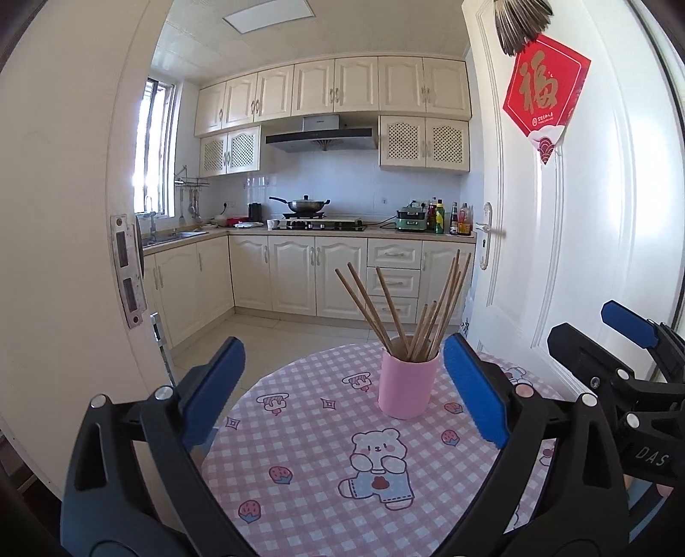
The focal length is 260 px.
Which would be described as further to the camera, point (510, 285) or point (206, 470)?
point (510, 285)

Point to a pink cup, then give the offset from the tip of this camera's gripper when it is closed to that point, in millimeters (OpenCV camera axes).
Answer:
(408, 384), offset (85, 126, 190)

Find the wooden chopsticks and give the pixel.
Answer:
(419,331)

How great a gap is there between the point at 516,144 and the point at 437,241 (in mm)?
1227

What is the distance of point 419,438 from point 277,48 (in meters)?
2.48

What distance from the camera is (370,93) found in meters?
1.80

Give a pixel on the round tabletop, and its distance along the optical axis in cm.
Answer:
(308,454), 27.1 cm

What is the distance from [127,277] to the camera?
0.25 metres

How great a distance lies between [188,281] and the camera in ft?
5.43

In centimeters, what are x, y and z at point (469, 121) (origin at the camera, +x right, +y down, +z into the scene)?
(102.8, -117.1, 177.7)

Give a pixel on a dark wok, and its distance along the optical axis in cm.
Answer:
(305, 205), 217.8 cm

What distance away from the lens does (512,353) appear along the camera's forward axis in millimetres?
651

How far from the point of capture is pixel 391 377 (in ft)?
1.09

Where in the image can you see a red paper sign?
(544,90)

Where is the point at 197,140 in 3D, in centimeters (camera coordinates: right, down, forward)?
(-152.8, -128.3, 222.1)

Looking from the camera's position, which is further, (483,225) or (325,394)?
(483,225)

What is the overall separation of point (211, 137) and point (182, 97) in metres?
0.57

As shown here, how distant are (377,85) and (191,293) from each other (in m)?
2.16

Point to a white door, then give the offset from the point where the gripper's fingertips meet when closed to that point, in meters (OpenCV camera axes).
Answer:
(570, 240), offset (0.521, -0.089, 0.313)

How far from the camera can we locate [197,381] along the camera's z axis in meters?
0.08

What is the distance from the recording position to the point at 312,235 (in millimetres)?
2002

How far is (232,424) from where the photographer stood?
307mm

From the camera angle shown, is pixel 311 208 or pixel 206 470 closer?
pixel 206 470
